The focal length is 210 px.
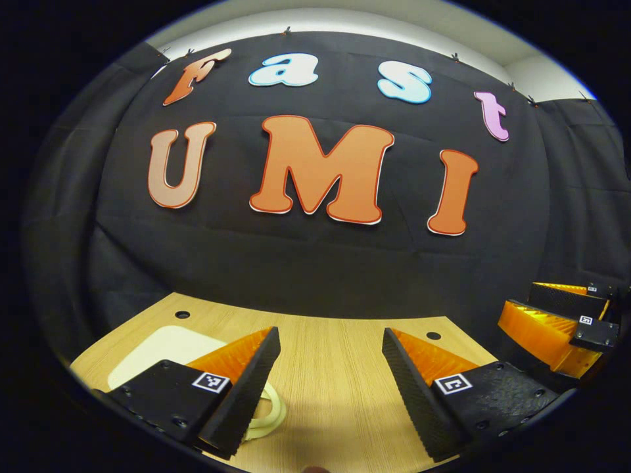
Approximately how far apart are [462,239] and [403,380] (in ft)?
2.336

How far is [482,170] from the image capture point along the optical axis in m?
0.536

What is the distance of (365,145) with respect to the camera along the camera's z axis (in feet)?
1.741

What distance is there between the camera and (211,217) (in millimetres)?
612

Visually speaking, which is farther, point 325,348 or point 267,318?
point 267,318

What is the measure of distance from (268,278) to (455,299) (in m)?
0.741

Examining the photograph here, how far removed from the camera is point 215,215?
60.9 cm

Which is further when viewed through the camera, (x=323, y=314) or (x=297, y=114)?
(x=323, y=314)

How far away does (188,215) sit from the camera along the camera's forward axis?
0.611 meters

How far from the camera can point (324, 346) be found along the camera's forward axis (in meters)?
0.551

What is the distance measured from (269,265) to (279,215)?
185 millimetres

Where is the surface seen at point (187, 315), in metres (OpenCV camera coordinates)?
(-0.476, 0.321, 0.617)

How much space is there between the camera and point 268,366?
0.364 ft

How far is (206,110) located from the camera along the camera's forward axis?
510mm

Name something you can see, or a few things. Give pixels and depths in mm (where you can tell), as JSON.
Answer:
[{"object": "wooden table", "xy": [334, 401]}, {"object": "cream suitcase", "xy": [167, 345]}, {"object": "black cloth wall", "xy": [320, 263], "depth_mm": 649}]

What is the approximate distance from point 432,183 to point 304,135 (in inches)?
16.35

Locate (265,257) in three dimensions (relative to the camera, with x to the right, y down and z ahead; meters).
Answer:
(-0.160, 0.076, 0.648)

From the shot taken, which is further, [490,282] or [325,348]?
[490,282]
